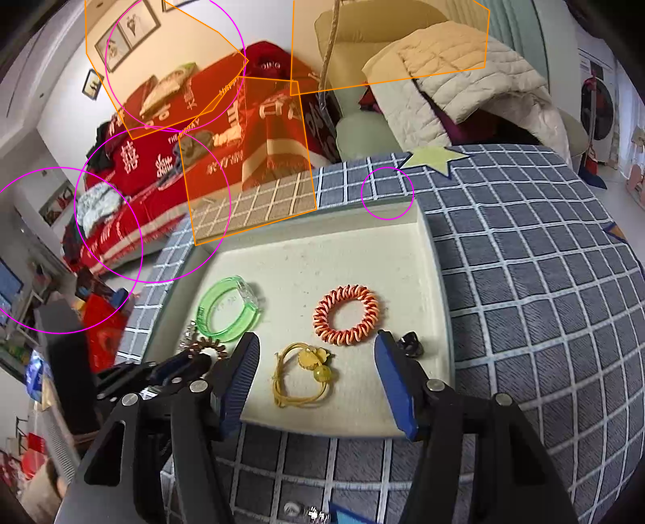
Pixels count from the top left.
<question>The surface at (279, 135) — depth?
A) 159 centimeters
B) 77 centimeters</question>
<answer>B</answer>
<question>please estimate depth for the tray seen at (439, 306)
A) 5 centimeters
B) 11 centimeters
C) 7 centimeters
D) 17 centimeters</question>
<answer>D</answer>
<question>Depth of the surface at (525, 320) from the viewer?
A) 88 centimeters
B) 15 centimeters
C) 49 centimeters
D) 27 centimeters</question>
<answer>B</answer>
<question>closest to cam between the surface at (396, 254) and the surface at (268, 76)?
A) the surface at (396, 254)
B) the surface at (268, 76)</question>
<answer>A</answer>
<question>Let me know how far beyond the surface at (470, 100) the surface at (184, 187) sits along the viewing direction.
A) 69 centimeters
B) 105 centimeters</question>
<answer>A</answer>
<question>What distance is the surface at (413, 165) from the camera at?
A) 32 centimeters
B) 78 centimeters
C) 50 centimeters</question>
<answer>A</answer>
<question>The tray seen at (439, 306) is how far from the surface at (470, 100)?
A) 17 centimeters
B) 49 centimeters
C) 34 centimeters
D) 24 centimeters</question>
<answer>B</answer>
